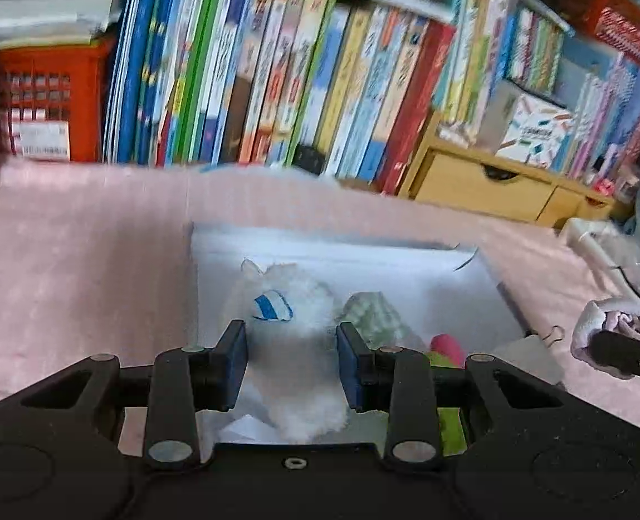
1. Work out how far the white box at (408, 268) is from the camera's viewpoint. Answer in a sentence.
The range from the camera to the white box at (408, 268) is 15.9 in.
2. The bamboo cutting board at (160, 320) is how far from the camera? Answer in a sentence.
I can't tell, because I don't see any bamboo cutting board.
